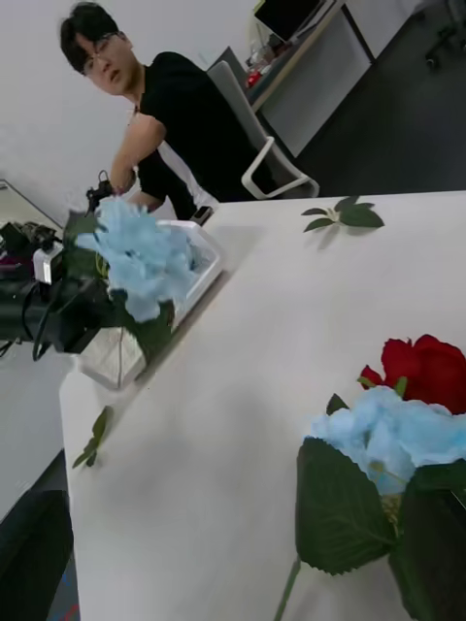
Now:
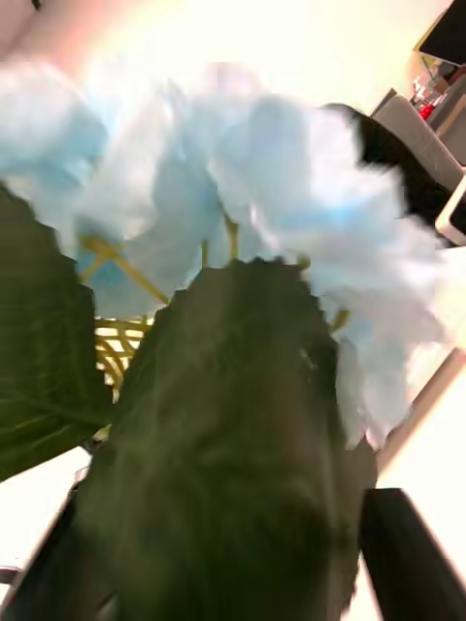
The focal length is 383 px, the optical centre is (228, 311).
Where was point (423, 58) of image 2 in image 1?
[258, 25]
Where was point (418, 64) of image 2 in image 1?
[254, 29]
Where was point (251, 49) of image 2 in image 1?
out of view
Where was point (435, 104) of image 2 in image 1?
[262, 72]
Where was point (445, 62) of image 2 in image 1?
[274, 34]
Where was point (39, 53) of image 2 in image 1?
out of view
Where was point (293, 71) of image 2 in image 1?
out of view
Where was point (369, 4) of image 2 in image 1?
out of view
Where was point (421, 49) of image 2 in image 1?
[257, 15]
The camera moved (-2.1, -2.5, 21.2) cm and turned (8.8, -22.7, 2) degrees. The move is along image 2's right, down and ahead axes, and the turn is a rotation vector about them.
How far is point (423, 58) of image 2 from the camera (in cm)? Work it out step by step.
In image 1: (258, 25)
Lens distortion: too large to triangulate
Depth ≈ 206.8 cm
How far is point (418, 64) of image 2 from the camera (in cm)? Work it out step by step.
In image 1: (254, 29)
Lens distortion: too large to triangulate
Depth ≈ 212.0 cm
